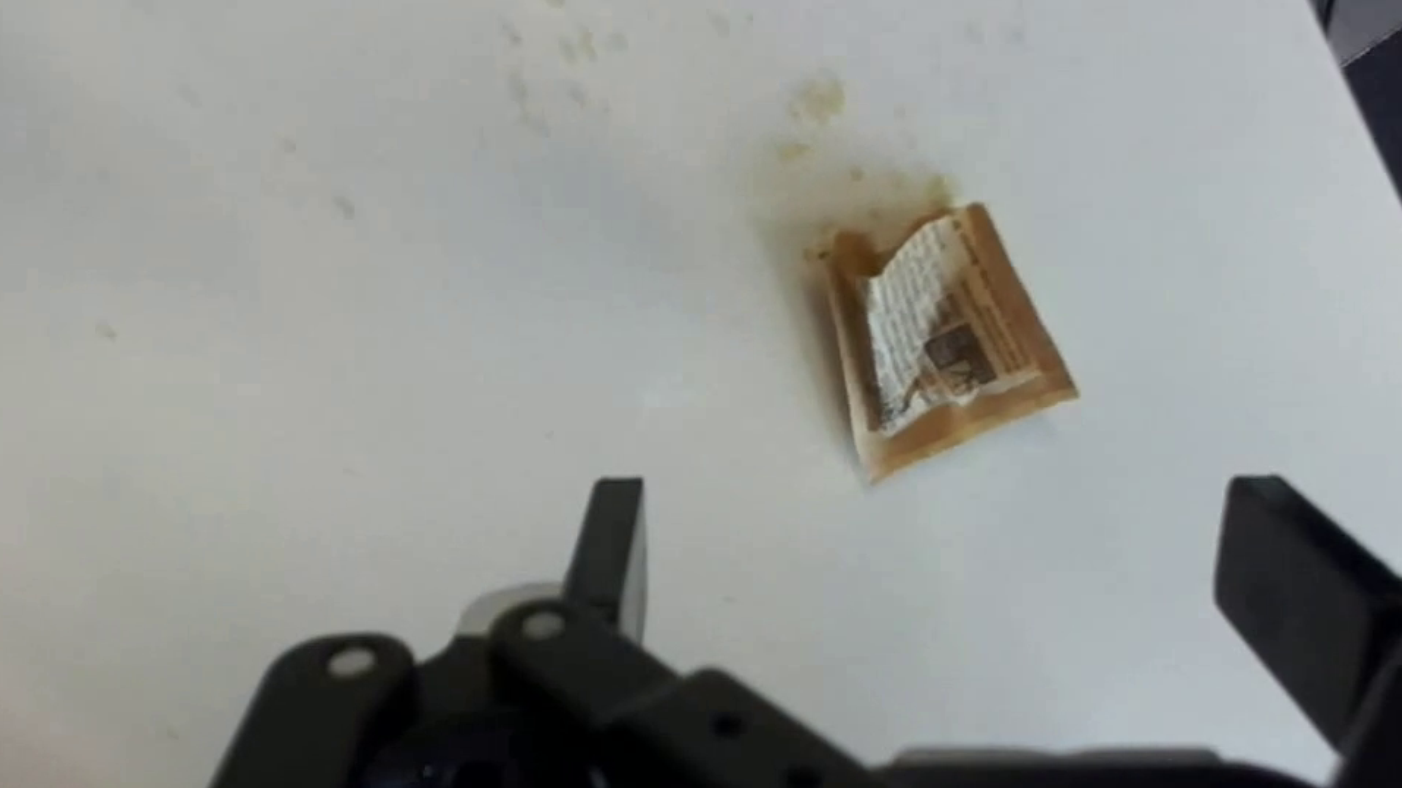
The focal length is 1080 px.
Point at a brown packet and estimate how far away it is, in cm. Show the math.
Pixel: (954, 366)
Endpoints: (842, 362), (1021, 287)
Span in pixels = sqrt((1021 - 842)^2 + (362 - 287)^2) = 194 px
Physical span: about 4.0 cm
Depth = focal length * physical span / span in pixels = 1080 * 4.0 / 194 = 22.3 cm
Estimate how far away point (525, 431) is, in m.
0.233
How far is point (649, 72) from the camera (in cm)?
20.6
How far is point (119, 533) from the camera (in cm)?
23.8
